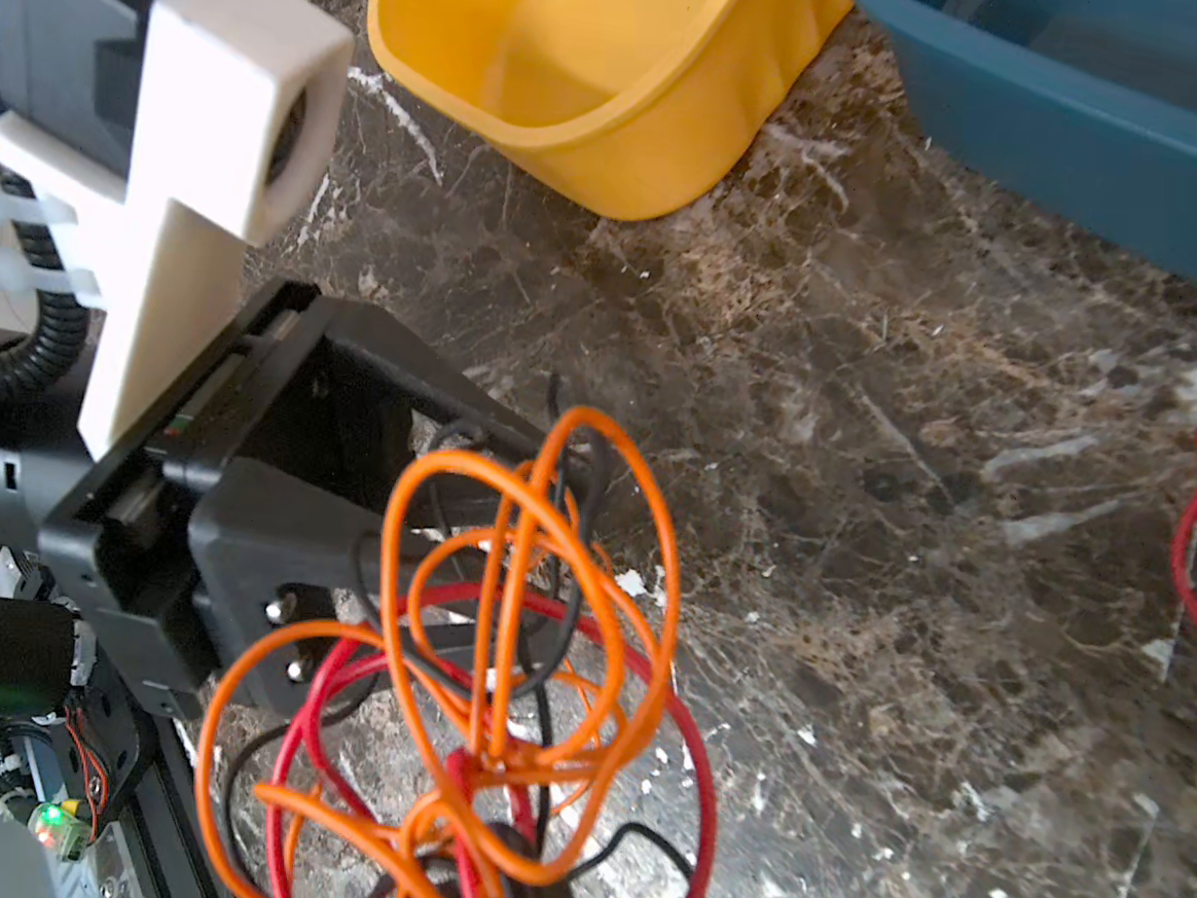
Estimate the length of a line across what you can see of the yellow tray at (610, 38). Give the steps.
True size ≈ 14.3 cm
Edges: (383, 66), (806, 66)
Size in pixels = 806 - 383 = 423 px
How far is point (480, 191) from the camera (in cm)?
30.6
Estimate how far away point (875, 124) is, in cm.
21.3
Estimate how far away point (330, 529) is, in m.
0.14
